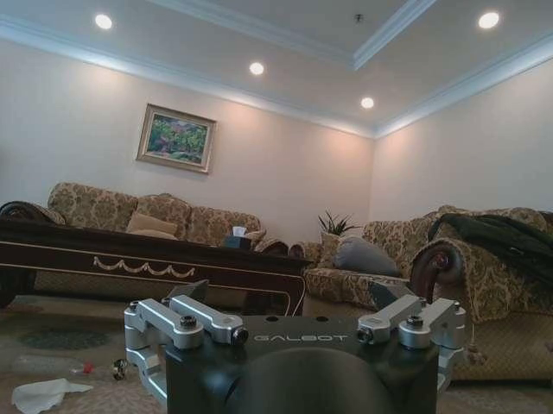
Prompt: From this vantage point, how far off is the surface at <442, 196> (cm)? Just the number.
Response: 346.1

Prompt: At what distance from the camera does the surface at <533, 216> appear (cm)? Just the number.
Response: 184.3

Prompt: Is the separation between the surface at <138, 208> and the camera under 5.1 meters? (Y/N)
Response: Y

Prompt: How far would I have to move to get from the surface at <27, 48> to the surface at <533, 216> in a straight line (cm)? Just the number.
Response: 460.5

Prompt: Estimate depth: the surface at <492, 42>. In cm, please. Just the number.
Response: 291.8

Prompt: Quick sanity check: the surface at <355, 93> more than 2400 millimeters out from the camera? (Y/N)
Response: Y

